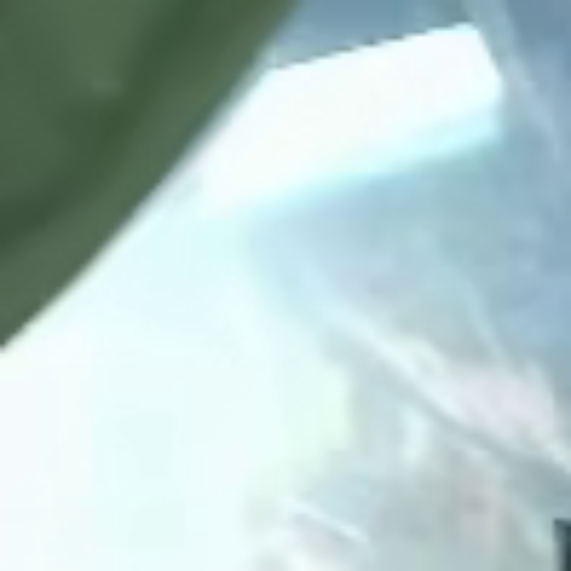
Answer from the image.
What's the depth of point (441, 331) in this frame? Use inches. Its depth is about 18.0 inches.
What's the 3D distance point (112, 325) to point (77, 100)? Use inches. Close to 2.8 inches.
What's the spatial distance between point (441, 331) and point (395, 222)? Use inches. My estimate is 1.6 inches.
